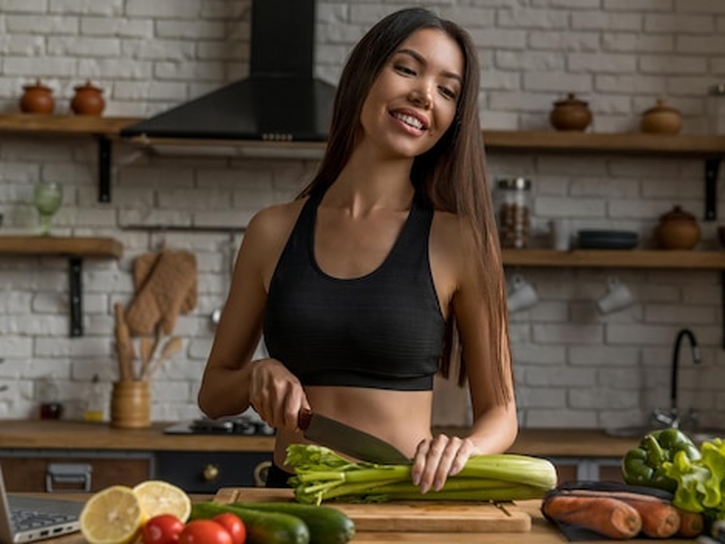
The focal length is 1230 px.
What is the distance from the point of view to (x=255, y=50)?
4.50 m

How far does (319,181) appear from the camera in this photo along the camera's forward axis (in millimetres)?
2586

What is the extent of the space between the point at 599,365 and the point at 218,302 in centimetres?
149

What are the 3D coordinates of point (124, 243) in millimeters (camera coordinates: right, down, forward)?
(-909, -109, 4743)

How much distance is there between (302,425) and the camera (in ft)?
6.59

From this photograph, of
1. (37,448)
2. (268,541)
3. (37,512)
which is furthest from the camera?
(37,448)

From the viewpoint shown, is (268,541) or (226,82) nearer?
(268,541)

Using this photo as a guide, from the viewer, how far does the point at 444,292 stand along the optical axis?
2398mm

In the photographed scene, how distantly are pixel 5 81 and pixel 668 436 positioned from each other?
11.6 feet

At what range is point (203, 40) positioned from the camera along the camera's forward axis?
477cm

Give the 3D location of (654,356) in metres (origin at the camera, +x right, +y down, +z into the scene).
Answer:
(1.14, 0.33, 4.76)

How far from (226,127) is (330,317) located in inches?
77.7

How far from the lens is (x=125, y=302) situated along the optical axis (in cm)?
474

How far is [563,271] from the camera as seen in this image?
4.79 m

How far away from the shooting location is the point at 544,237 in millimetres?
4749

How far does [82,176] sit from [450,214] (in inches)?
103

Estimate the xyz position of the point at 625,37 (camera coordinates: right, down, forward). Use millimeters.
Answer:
(1032, -920, 4799)

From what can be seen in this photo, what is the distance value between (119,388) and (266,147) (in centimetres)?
101

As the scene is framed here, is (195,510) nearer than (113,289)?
Yes

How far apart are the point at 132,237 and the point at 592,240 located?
68.6 inches

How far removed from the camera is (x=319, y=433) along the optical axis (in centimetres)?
200

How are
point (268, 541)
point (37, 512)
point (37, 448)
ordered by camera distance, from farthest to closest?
point (37, 448)
point (37, 512)
point (268, 541)

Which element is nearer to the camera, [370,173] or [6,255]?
[370,173]
